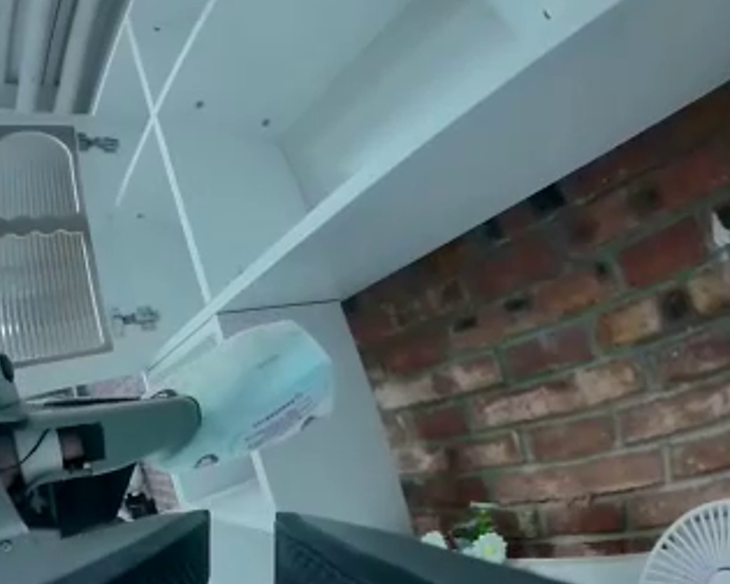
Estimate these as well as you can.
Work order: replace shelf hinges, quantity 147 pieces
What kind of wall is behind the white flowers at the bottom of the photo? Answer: A brick wall
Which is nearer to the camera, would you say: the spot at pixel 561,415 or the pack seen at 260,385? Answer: pack seen at 260,385
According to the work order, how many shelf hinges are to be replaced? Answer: 147 pieces
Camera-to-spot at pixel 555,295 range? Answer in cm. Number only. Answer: 45.7
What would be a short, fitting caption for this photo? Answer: Robot gripper holding a pack near white shelves
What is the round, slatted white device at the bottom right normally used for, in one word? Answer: Cooling
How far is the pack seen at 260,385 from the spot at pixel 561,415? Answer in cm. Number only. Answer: 42.0
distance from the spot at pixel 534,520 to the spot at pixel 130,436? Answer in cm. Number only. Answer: 55.2
